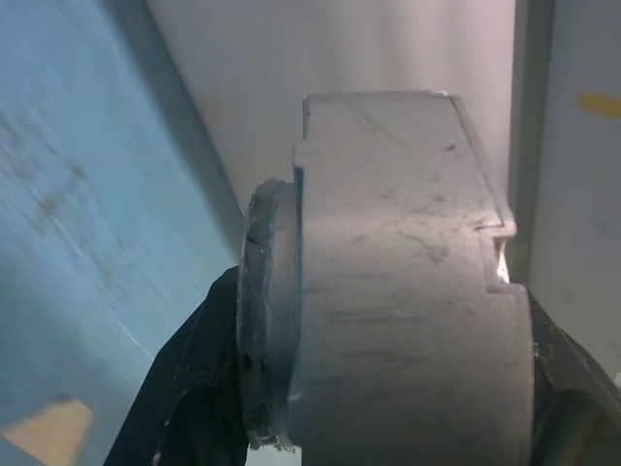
What is the Euclidean distance between point (17, 285) and point (220, 336) (m)? Format: JSON
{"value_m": 0.149}
What is the Euclidean distance between point (335, 131) and point (369, 414) (m)? Format: JSON
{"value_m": 0.049}
What is the Euclidean distance between point (303, 249) and point (502, 341) (m)? Format: JSON
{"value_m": 0.034}
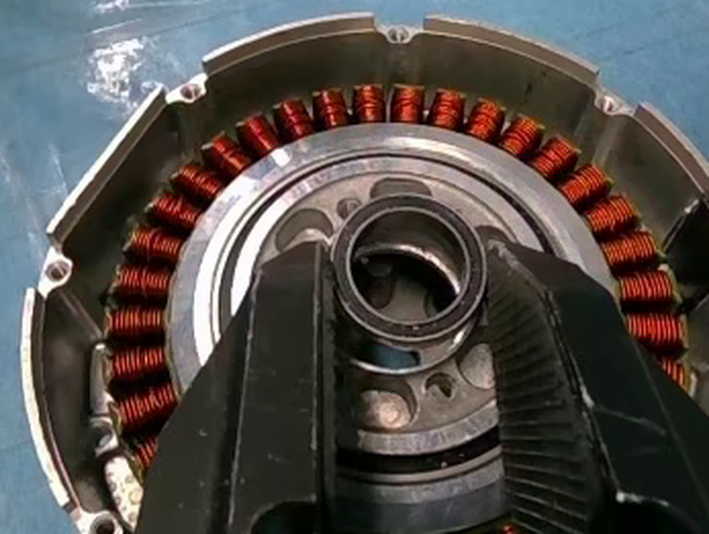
What is the Euclidean distance between point (683, 336) and point (640, 258) (m)? Format: JSON
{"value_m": 0.012}
What is the Euclidean distance between point (60, 76) and point (691, 430) (m)? Format: JSON
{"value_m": 0.138}
What is the Euclidean distance between point (421, 136) and point (681, 477) (m)? Format: JSON
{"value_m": 0.063}
